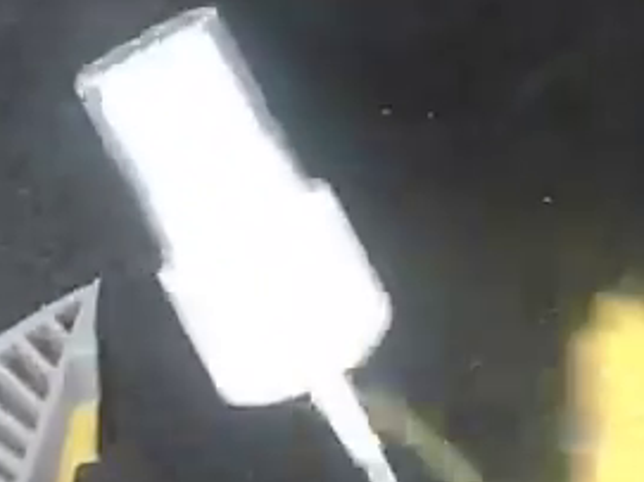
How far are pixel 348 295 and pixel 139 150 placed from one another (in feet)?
0.100

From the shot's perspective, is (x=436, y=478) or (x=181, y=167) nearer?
(x=181, y=167)

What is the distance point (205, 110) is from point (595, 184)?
0.052 meters

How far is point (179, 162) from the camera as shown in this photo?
123mm

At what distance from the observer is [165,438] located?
6.18 inches

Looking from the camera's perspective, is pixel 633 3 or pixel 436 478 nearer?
pixel 633 3

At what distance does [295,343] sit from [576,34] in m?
0.049

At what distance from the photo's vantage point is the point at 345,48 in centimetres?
12.5

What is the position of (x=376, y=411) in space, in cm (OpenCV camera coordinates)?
(0.8, 2.5, 16.0)

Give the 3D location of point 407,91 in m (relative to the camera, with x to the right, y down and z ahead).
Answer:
(0.010, -0.018, 0.129)

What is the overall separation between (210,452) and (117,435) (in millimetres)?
14

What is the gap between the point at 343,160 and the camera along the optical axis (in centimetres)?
13.4

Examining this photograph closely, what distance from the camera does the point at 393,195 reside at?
138 millimetres

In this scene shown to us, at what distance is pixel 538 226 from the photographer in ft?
0.473

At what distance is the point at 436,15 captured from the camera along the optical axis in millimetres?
124

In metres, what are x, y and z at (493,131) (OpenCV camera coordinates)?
(0.021, -0.014, 0.135)

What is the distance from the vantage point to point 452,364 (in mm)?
157

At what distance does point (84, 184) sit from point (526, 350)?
0.221 feet

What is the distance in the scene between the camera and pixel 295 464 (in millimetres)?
163

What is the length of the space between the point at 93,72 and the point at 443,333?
0.062 meters
